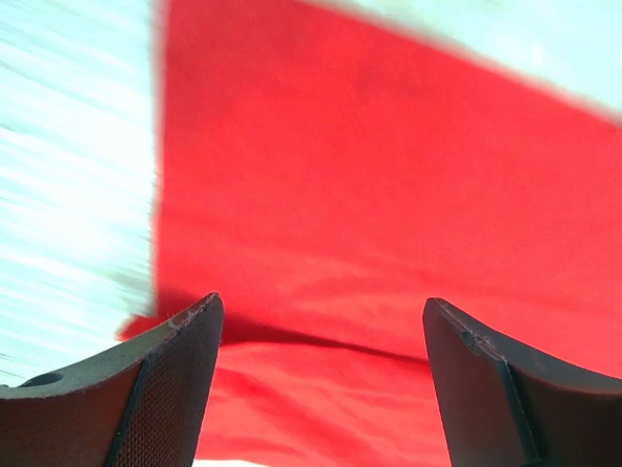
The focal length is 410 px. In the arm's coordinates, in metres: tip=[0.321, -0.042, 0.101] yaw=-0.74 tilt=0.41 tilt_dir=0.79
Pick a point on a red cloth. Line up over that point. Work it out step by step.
Red cloth: pixel (356, 173)
Where the gripper would land: (324, 215)
Error right in the picture ≈ 0.017 m
Error up in the picture ≈ 0.024 m
Picture right, in the arm's axes = (cos(yaw), sin(yaw)) = (cos(-0.74), sin(-0.74)) = (0.738, -0.674)
Picture up, in the arm's axes = (-sin(yaw), cos(yaw)) = (0.674, 0.738)
Move = error right × picture right + error up × picture up = 0.017 × (0.738, -0.674) + 0.024 × (0.674, 0.738) = (0.029, 0.006) m
New position = tip + move = (0.321, -0.042) + (0.029, 0.006) = (0.350, -0.036) m
Distance to move = √(0.029² + 0.006²) = 0.030 m
Lined up to begin with (within 0.02 m)? 0.030 ≥ 0.02, so no
